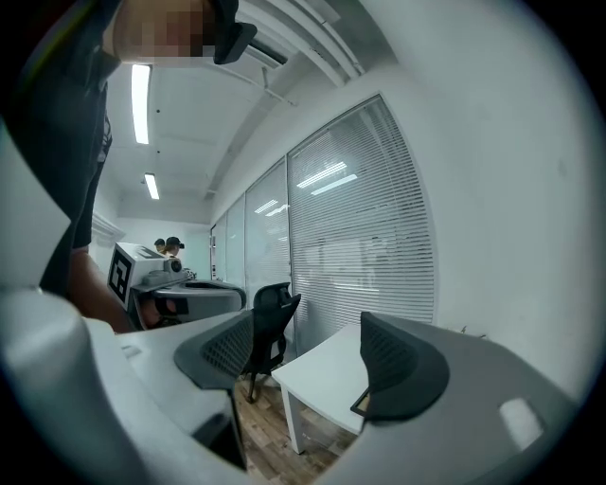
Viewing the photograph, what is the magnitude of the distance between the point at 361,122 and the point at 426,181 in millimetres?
747

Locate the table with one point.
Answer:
[326,374]

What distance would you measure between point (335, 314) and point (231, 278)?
7.922 ft

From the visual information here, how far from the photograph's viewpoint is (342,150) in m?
1.071

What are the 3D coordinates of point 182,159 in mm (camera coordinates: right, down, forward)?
(-2922, -1982, 2550)

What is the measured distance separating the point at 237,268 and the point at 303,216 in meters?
1.825

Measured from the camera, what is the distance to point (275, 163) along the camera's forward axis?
174.5 centimetres

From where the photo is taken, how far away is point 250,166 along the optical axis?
2334mm

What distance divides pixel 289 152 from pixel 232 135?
6.053 ft

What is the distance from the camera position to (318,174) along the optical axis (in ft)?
4.057

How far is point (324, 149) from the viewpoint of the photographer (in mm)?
1211

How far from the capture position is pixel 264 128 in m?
2.126

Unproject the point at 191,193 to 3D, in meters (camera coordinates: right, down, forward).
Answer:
(-3.701, -1.590, 3.908)

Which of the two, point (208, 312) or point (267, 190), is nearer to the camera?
point (208, 312)

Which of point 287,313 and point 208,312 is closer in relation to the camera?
point 208,312

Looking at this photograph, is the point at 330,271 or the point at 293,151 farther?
the point at 293,151

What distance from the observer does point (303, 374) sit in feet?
1.462

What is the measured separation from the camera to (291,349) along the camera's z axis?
4.270 ft
